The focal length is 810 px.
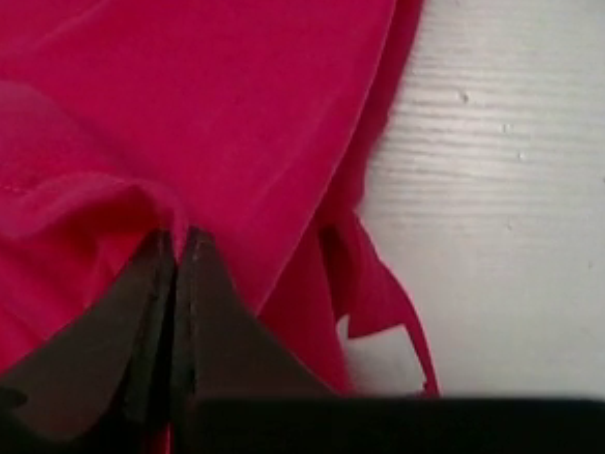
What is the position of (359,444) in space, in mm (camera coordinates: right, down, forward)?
(2, 9, 34)

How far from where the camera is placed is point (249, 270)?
21.6cm

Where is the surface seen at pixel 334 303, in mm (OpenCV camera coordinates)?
(9, 24, 258)

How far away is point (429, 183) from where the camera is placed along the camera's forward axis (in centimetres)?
26.9

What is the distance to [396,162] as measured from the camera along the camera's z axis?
270 millimetres

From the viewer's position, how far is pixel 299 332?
0.804 feet

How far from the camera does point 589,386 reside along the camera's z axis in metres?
0.262

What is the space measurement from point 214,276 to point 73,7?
0.196 m

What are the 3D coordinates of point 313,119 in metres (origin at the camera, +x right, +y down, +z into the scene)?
(0.003, -0.032, 0.244)

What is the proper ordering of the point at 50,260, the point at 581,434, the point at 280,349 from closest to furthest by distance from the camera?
the point at 581,434, the point at 280,349, the point at 50,260

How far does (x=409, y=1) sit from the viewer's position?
268 mm

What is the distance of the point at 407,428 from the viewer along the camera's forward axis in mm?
34

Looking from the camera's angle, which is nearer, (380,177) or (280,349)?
(280,349)

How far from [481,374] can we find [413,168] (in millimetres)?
68

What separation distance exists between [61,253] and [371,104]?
0.363 ft

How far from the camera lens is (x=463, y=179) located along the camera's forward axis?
26.8 centimetres

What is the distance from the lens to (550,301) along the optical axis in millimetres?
264

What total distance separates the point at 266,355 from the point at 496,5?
0.688 feet

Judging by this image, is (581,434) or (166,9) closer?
(581,434)

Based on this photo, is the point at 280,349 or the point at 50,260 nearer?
the point at 280,349

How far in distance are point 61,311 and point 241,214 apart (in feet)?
0.225

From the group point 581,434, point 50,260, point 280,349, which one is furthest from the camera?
point 50,260

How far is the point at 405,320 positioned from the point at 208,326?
0.558 ft
